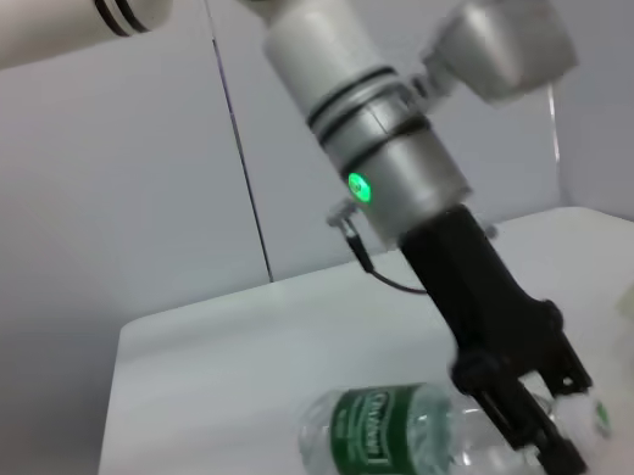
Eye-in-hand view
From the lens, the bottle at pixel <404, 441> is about 0.41 meters away.
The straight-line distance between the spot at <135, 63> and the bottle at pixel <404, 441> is 0.59 meters.
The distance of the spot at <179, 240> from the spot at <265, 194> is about 0.12 meters.
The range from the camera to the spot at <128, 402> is 0.67 meters.
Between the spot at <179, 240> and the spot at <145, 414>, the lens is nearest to the spot at <145, 414>.
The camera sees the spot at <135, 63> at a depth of 0.84 meters.
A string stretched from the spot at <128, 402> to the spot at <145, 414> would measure 0.04 meters.
